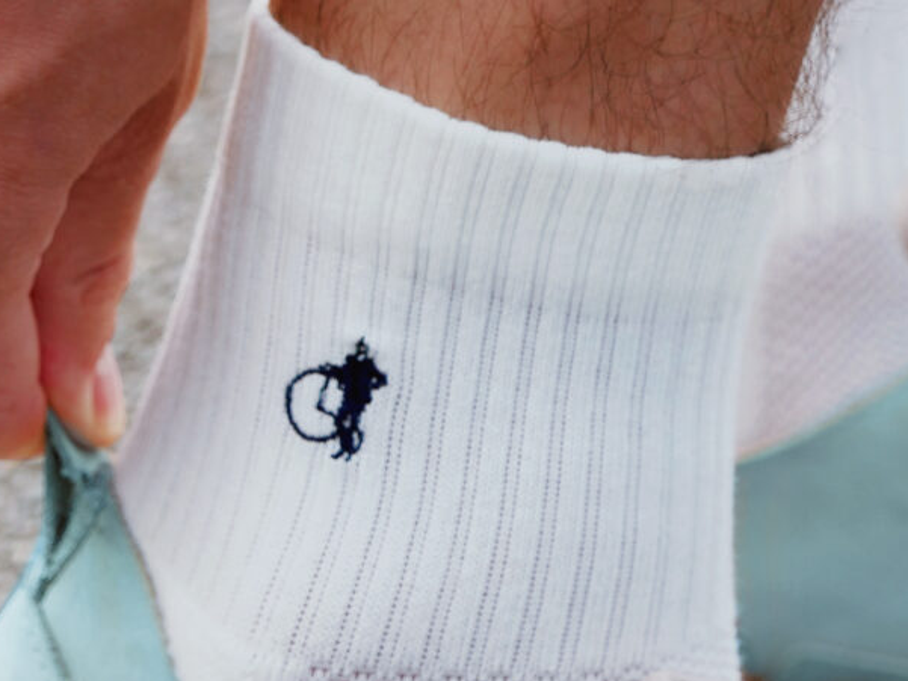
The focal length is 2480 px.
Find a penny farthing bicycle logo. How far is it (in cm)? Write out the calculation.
Position in the image: (334, 400)
Edges: (305, 440), (367, 346)
Span in pixels = √((367 − 305)² + (440 − 346)²) = 113 px
Actual span ≈ 1.7 cm
Distance = focal length × actual span / span in pixels = 2480 × 1.7 / 113 = 37.3 cm
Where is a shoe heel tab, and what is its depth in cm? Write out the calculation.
Position in the image: (68, 499)
Edges: (37, 597), (77, 438)
Span in pixels = √((77 − 37)² + (597 − 438)²) = 164 px
Actual span ≈ 2.8 cm
Distance = focal length × actual span / span in pixels = 2480 × 2.8 / 164 = 42.3 cm
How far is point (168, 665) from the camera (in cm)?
40.8
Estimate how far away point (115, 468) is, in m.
0.427
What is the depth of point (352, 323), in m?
0.384
